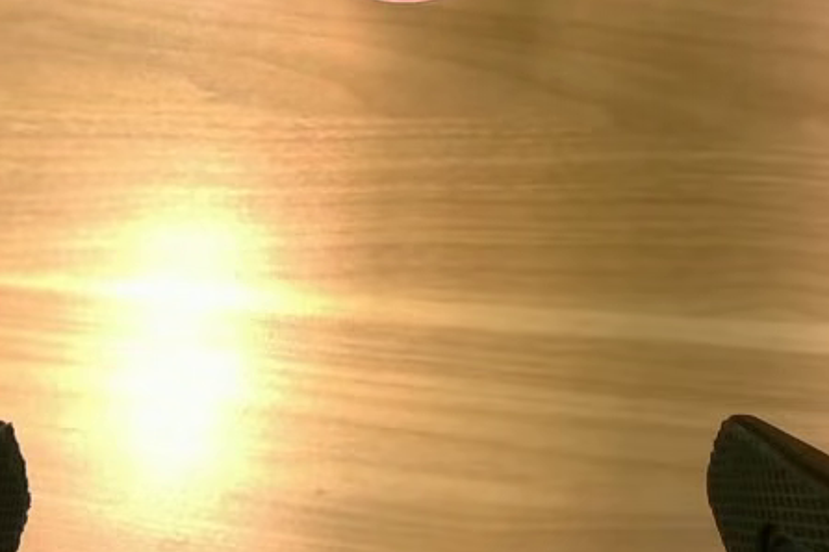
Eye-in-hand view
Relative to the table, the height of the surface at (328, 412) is 0.0 inches.
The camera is 11.9 inches above the table.
